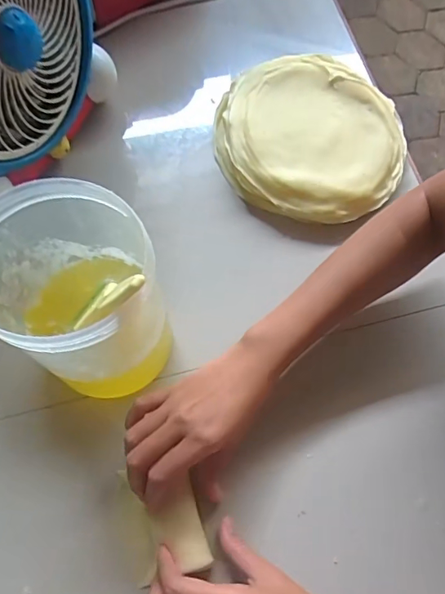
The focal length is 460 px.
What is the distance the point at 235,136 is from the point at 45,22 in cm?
18.3

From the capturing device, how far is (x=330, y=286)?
0.374 meters

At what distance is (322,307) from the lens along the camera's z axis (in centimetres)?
37.1

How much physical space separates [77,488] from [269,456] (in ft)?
0.529

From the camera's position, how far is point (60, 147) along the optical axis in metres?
0.509

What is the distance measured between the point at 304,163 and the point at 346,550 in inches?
14.47

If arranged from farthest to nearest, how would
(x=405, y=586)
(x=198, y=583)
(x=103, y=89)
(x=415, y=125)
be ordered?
(x=415, y=125) > (x=103, y=89) > (x=405, y=586) > (x=198, y=583)

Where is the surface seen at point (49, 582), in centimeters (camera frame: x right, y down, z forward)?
(-12.9, 22.0, 36.2)

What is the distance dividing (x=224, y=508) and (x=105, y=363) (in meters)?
0.152

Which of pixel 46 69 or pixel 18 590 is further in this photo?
pixel 46 69

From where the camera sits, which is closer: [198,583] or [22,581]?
[198,583]

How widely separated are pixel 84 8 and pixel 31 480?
433 millimetres

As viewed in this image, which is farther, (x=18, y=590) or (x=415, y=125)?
(x=415, y=125)

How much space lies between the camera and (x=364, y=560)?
1.177ft

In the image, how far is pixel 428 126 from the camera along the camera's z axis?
1658 mm

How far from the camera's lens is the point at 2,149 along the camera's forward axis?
0.443m

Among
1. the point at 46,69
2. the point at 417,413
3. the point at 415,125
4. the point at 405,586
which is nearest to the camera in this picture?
the point at 405,586

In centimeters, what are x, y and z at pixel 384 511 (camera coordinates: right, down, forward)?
(14.2, 18.7, 37.4)

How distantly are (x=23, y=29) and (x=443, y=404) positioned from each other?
468 millimetres

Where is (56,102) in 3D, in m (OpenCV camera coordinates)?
(-0.149, -0.179, 0.479)

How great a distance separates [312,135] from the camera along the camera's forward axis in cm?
49.4

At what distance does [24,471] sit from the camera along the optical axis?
15.77 inches

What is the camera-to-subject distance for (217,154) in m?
0.527
